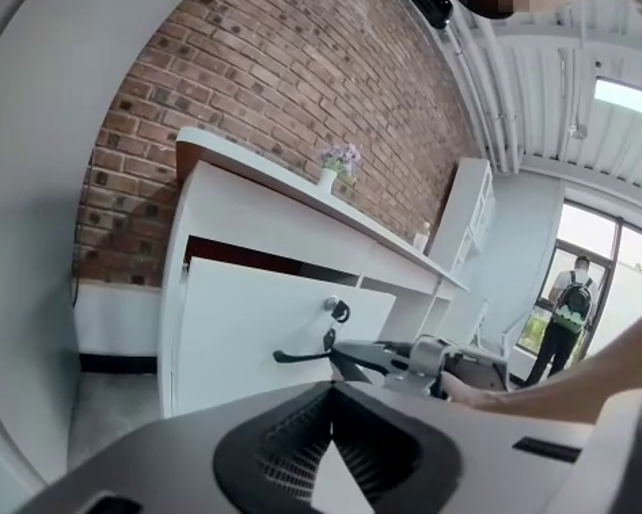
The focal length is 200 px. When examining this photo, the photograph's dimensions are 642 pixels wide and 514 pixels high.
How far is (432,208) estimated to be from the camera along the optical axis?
1.631 meters

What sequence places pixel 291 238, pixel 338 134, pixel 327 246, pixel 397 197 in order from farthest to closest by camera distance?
1. pixel 397 197
2. pixel 338 134
3. pixel 327 246
4. pixel 291 238

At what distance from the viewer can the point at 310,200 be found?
239 mm

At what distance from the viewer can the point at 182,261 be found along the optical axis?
206 millimetres

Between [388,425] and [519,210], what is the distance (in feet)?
10.940

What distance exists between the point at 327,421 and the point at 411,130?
155.8 centimetres

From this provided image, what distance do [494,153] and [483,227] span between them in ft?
3.636

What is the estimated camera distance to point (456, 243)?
152.3 centimetres

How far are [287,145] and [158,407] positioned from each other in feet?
3.542

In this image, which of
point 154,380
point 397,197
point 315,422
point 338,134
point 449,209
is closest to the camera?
point 315,422

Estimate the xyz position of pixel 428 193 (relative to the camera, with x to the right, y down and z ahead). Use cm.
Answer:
(85.1, -53.2, 152.0)

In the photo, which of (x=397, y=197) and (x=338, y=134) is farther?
(x=397, y=197)

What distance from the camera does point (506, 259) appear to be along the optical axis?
2.041 metres

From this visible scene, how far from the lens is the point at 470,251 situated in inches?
79.60

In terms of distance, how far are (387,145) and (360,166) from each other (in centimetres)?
26.2

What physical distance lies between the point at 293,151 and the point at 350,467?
0.913 metres

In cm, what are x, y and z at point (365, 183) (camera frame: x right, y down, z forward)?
(23.9, -40.3, 108.7)

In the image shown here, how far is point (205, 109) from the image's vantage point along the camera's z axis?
1.860ft

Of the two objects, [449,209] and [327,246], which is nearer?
[327,246]

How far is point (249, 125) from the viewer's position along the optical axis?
66.9cm

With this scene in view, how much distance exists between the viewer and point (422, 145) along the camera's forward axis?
4.295 feet

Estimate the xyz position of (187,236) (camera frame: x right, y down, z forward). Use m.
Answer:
(-0.144, -0.025, 0.204)

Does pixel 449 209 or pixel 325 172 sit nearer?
pixel 325 172
